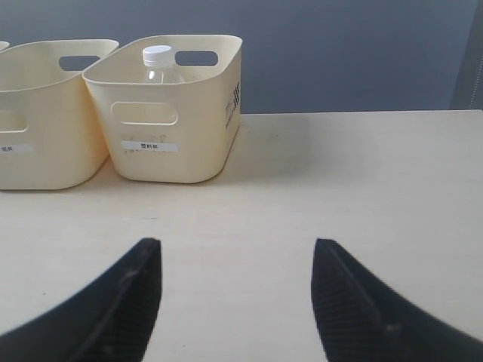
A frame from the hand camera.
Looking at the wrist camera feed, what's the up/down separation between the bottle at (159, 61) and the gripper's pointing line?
In the wrist view, the vertical jog that puts the tool tip in line with the bottle at (159, 61) is 3.0 cm up.
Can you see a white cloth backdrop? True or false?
False
